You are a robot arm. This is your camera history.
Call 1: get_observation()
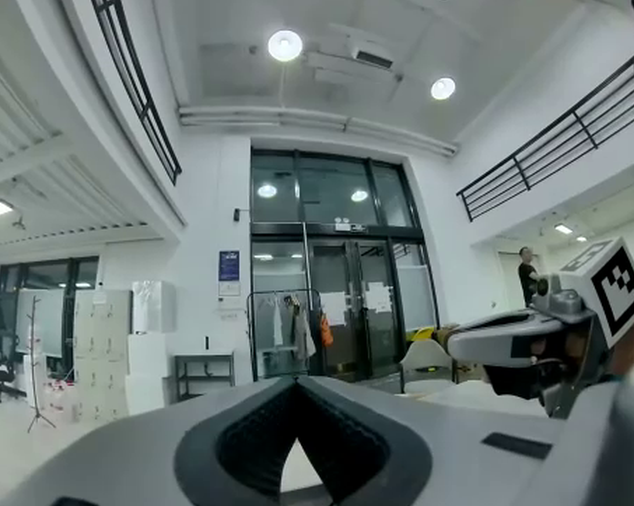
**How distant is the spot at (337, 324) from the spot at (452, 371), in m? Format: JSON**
{"result_m": 2.0}

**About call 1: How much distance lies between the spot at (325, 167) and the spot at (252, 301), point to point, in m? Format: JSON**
{"result_m": 3.1}

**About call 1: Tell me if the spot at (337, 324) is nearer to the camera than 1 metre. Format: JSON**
{"result": false}

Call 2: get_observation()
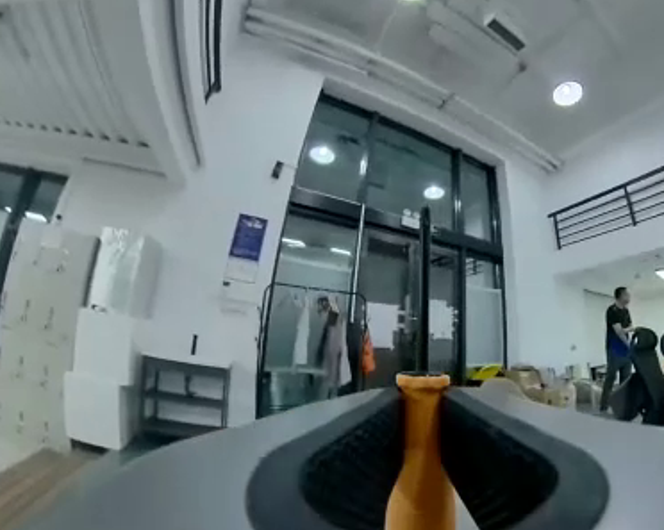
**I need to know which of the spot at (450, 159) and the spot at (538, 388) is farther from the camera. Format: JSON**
{"result": "spot at (450, 159)"}

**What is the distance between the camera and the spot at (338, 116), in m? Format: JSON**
{"result_m": 3.8}

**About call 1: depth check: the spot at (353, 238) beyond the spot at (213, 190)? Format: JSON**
{"result": true}

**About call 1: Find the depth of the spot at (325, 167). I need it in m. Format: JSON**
{"result_m": 4.4}

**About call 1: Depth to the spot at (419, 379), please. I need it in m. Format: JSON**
{"result_m": 2.9}

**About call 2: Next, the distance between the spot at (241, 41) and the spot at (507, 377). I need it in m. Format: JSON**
{"result_m": 6.0}

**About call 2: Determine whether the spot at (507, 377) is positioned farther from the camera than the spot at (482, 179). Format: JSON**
{"result": false}

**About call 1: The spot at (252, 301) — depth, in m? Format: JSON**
{"result_m": 2.9}

